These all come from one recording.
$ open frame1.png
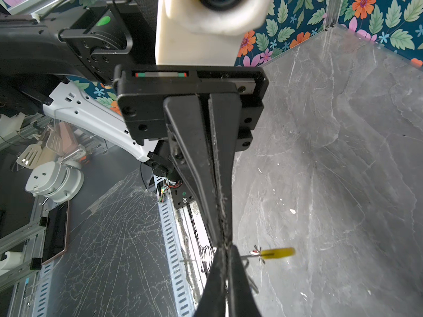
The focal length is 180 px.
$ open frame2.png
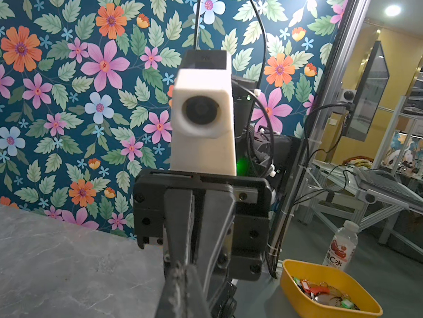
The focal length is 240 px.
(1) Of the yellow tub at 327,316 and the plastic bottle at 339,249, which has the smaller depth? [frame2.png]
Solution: The yellow tub
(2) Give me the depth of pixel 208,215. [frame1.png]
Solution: 97 mm
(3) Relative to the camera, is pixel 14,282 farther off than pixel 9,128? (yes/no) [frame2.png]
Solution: No
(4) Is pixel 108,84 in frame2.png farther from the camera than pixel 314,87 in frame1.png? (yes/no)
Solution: Yes
